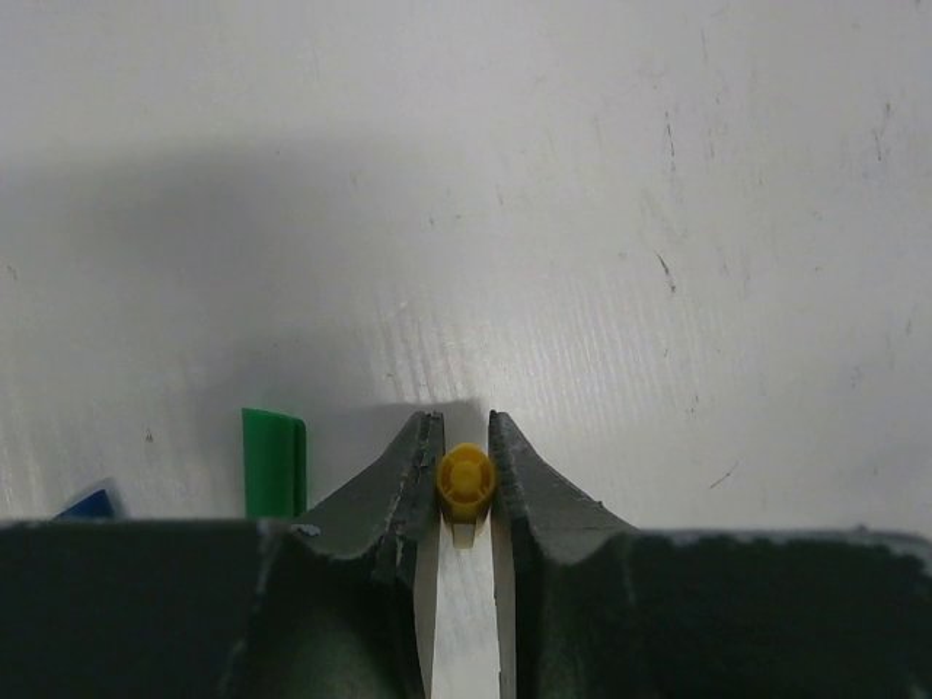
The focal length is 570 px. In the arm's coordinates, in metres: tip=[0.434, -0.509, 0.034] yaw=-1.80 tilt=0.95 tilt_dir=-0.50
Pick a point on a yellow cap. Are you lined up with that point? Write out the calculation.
Yellow cap: pixel (468, 476)
Going straight down, the gripper lands at: (460, 422)
Gap right in the picture ≈ -0.012 m
Gap up in the picture ≈ -0.007 m
Picture right, in the arm's axes = (cos(yaw), sin(yaw)) = (cos(-1.80), sin(-1.80)) = (-0.227, -0.974)
Picture up, in the arm's axes = (-sin(yaw), cos(yaw)) = (0.974, -0.227)
Move = gap right × picture right + gap up × picture up = -0.012 × (-0.227, -0.974) + (-0.007) × (0.974, -0.227) = (-0.004, 0.013) m
Target = tip + move = (0.434, -0.509) + (-0.004, 0.013) = (0.430, -0.496) m
Distance to move = √((-0.004)² + 0.013²) = 0.014 m
Lined up (within 0.02 m)? 0.014 < 0.02, so yes
